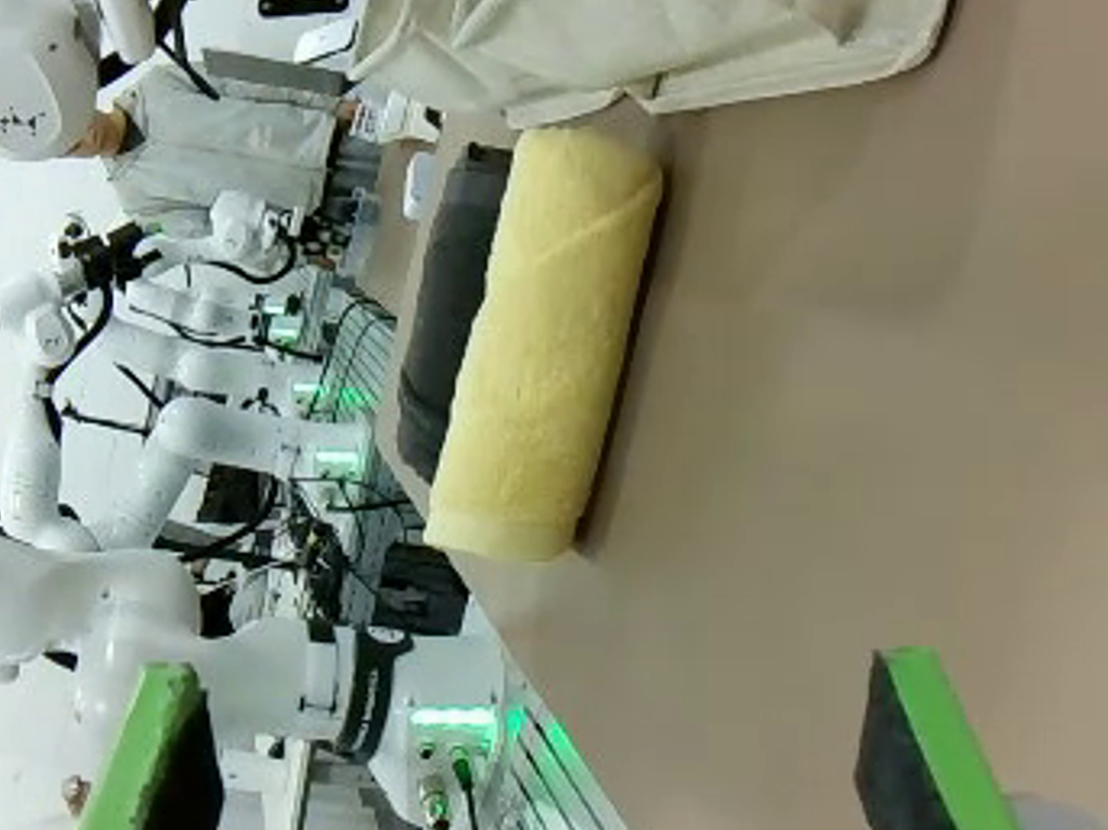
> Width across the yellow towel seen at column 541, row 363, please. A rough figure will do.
74 mm
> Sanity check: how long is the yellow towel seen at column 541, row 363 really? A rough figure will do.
209 mm
